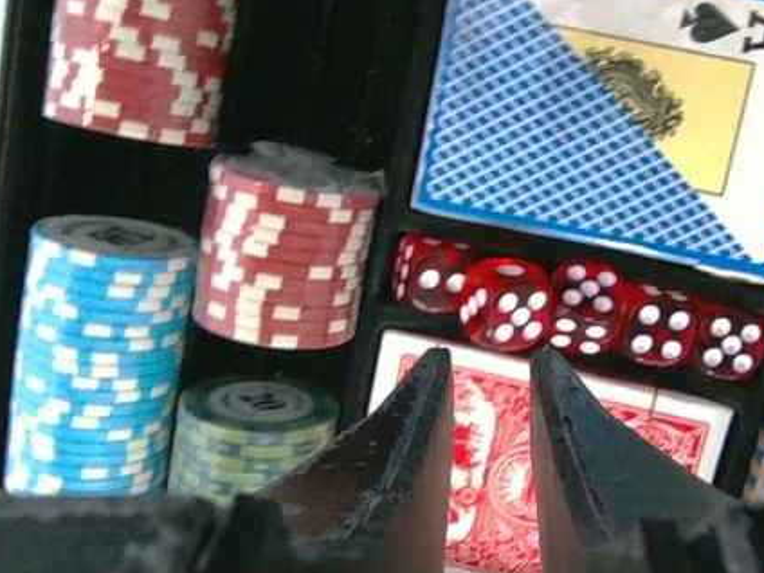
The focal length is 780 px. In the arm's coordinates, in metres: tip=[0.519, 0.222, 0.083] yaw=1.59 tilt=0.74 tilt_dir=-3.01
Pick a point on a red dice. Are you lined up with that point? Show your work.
Red dice: at (509, 289)
Where the gripper would land, going straight down: (505, 323)
Offset right in the image ≈ 0.001 m
Offset up in the image ≈ 0.009 m
Image right, in the arm's axes = (cos(yaw), sin(yaw)) = (cos(1.59), sin(1.59)) = (-0.019, 1.000)
Image up, in the arm's axes = (-sin(yaw), cos(yaw)) = (-1.000, -0.019)
Move = offset right × image right + offset up × image up = 0.001 × (-0.019, 1.000) + 0.009 × (-1.000, -0.019) = (-0.009, 0.001) m
New position = tip + move = (0.519, 0.222) + (-0.009, 0.001) = (0.510, 0.223) m
Distance to move = √((-0.009)² + 0.001²) = 0.009 m
Lined up (within 0.02 m)? 0.009 < 0.02, so yes
